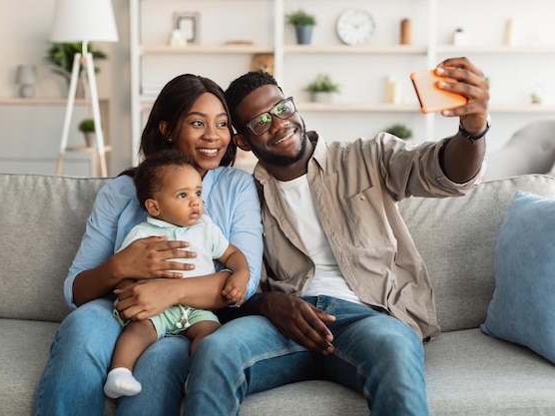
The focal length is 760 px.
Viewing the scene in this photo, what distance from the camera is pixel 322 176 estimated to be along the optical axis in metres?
1.98

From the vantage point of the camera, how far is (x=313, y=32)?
5985 millimetres

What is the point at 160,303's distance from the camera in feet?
5.72

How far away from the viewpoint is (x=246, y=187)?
201 cm

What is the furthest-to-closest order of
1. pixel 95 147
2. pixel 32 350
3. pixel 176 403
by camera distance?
pixel 95 147, pixel 32 350, pixel 176 403

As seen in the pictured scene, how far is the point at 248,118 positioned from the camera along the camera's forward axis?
2.07m

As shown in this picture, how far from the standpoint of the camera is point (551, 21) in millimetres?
5948

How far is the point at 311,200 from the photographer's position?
2.00 metres

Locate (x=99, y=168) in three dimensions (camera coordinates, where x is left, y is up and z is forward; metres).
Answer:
(1.36, 0.30, 5.77)

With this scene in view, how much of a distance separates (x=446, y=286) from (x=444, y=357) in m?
0.28

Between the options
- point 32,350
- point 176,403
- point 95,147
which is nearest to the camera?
point 176,403

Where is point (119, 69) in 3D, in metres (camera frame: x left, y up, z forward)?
(1.27, 1.12, 6.11)

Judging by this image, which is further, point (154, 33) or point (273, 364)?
point (154, 33)

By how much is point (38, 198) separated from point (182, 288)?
27.5 inches

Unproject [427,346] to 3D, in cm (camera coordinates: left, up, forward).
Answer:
(-38, -35, 193)

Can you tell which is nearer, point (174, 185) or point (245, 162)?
point (174, 185)

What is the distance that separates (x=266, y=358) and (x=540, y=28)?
5.07m

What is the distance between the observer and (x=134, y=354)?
1.67 m

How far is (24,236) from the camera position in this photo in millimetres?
2181

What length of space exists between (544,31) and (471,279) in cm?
450

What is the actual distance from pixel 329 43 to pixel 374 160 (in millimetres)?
4217

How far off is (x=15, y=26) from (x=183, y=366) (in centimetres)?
513
